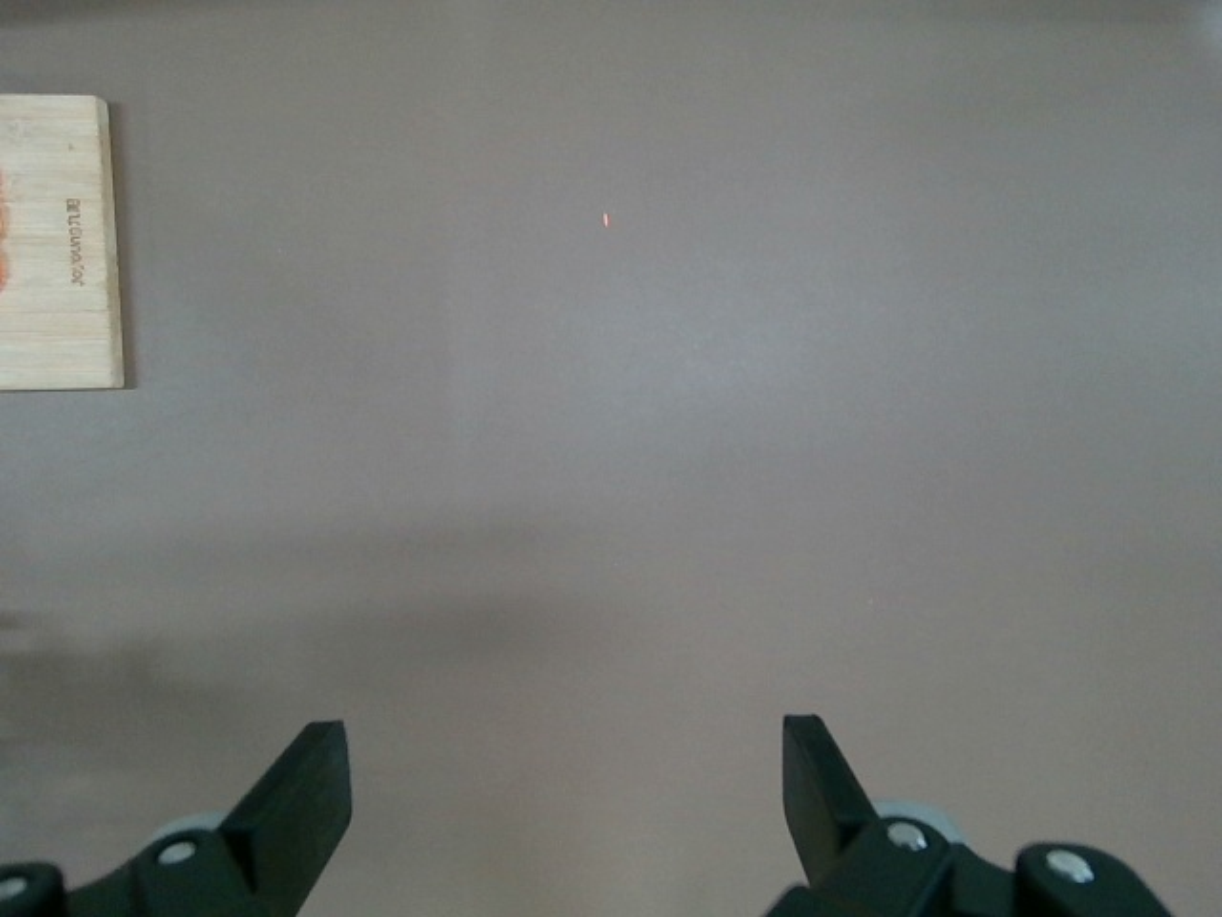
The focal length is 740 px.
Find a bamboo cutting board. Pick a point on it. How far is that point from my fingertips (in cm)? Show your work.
Where the fingertips would meet: pixel (567, 730), depth ≈ 16.4 cm
Bamboo cutting board: pixel (62, 342), depth ≈ 61.9 cm
Forward = object depth - fingertip depth = 61.9 - 16.4 = 45.5 cm
Right of the fingertips ≈ -45.8 cm
Down from the fingertips ≈ -16.0 cm
Distance = √(forward² + right² + down²) = √(45.5² + (-45.8)² + (-16.0)²) = 66.5 cm
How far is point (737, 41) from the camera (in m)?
0.640
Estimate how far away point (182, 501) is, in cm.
64.6
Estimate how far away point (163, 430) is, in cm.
64.1
